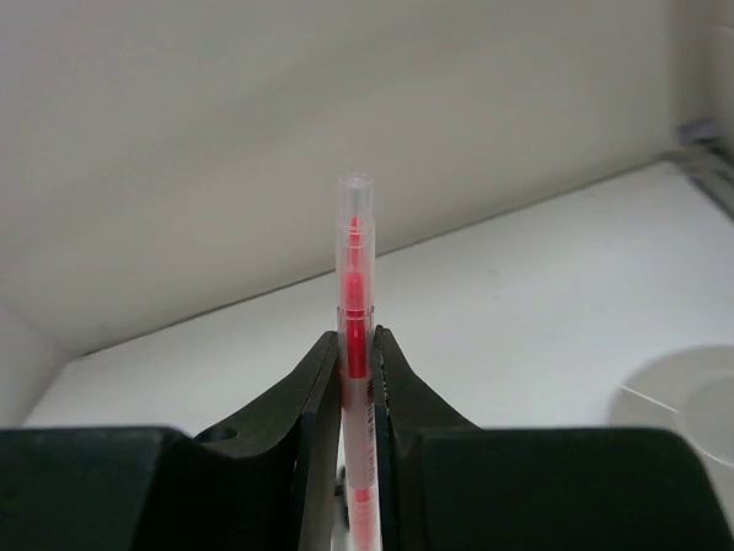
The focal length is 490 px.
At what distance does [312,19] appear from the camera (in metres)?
0.58

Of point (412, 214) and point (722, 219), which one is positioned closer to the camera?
point (722, 219)

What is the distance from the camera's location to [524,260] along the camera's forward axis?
613 mm

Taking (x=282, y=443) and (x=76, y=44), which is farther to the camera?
(x=76, y=44)

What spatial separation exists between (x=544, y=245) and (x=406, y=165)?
221 millimetres

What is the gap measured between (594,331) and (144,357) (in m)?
0.71

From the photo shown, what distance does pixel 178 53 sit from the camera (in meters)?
0.61

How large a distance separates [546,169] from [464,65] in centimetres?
19.1

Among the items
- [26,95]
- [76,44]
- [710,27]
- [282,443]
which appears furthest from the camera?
[26,95]

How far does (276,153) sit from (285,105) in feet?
0.24

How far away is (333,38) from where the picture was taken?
0.59 m

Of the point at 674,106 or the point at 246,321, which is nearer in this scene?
the point at 674,106

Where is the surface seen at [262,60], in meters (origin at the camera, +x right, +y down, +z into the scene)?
(-0.132, -0.272, 0.616)

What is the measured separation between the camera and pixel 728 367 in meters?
0.30

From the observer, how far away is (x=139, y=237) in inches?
31.52

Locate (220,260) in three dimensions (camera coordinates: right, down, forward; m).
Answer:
(-0.245, -0.026, 0.818)

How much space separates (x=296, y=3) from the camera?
57.3cm

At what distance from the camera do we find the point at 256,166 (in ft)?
2.32

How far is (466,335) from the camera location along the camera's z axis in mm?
556

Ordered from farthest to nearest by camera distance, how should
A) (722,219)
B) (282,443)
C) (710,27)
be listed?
(710,27) > (722,219) > (282,443)

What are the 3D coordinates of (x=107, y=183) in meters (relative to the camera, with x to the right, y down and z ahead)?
(-0.393, -0.139, 0.739)

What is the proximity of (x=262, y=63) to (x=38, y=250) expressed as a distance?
20.70 inches

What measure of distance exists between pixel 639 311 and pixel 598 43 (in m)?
0.34
